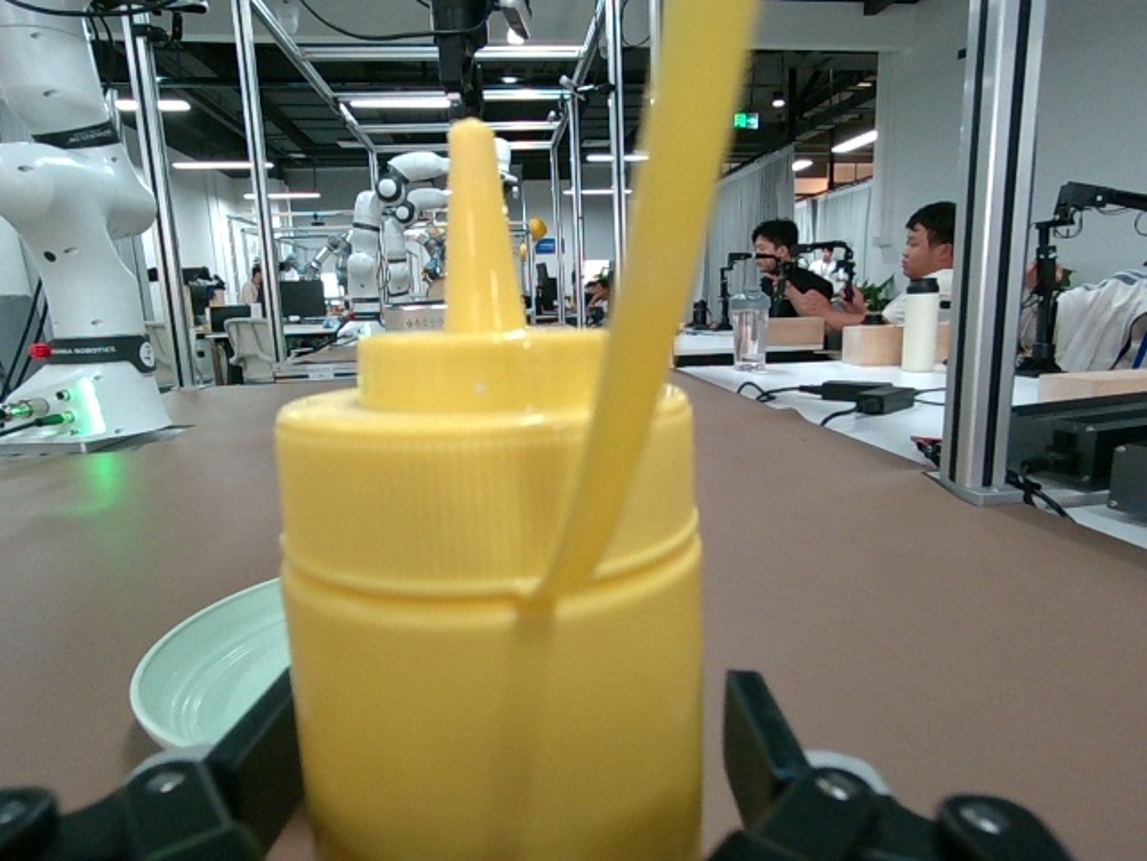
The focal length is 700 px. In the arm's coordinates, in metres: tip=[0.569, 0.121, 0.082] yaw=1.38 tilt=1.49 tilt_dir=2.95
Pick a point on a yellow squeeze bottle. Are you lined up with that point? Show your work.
Yellow squeeze bottle: at (491, 716)
Going straight down, the gripper lands: below the picture
Gap right in the picture ~ -0.001 m
Gap up in the picture ~ -0.063 m (measured parallel to the ground, though from here the point appears above the landing spot)
Picture right, in the arm's axes = (cos(yaw), sin(yaw)) = (cos(1.38), sin(1.38)) = (0.190, 0.982)
Picture up, in the arm's axes = (-sin(yaw), cos(yaw)) = (-0.982, 0.190)
Move = gap right * picture right + gap up * picture up = -0.001 * (0.190, 0.982) + (-0.063) * (-0.982, 0.190) = (0.062, -0.013) m
New position = tip + move = (0.569, 0.121) + (0.062, -0.013) = (0.631, 0.108) m
Length of the move = sqrt(0.062**2 + (-0.013)**2) = 0.063 m
Lined up (within 0.02 m)? 0.063 >= 0.02, so no
